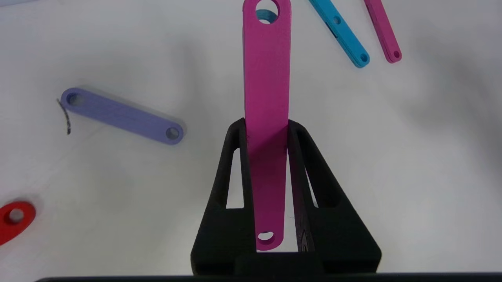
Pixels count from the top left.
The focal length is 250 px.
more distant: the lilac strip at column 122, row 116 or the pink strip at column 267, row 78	The lilac strip
